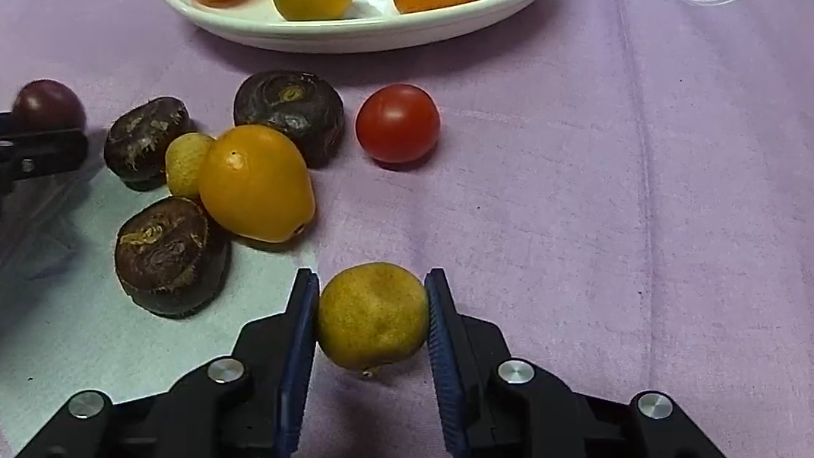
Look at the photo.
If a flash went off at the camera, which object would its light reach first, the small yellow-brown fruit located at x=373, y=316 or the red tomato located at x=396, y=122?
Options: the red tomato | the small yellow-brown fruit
the small yellow-brown fruit
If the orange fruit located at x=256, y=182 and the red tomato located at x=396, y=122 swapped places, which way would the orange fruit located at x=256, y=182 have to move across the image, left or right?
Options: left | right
right
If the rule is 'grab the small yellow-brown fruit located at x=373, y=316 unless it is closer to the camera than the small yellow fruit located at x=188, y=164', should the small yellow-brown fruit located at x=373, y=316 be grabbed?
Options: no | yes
no
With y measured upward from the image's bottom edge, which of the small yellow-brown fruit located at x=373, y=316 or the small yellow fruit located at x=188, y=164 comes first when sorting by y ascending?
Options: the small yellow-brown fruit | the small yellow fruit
the small yellow-brown fruit
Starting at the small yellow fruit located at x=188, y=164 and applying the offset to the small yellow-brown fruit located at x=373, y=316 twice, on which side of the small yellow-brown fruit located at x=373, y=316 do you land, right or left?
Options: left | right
right
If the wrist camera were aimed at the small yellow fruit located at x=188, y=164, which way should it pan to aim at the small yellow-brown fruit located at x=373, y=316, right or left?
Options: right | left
right
